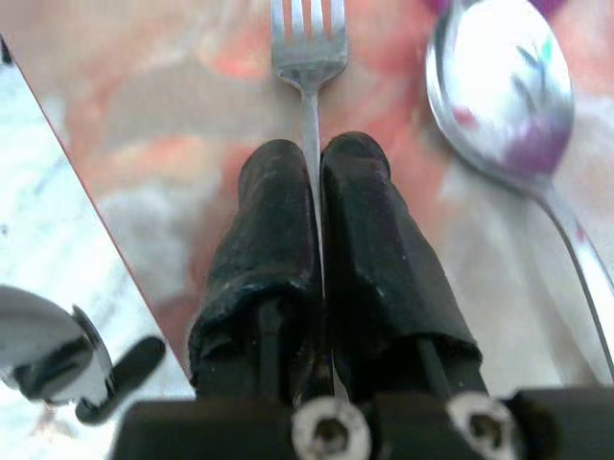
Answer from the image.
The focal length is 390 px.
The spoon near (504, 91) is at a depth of 101 millimeters.
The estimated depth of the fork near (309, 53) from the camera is 128 millimeters.
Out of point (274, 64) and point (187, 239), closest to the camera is point (187, 239).
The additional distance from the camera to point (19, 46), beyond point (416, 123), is 50 millimeters.
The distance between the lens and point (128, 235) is 107 millimeters.
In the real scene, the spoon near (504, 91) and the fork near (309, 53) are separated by 62 millimeters, point to point.
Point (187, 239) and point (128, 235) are 18 millimeters apart.
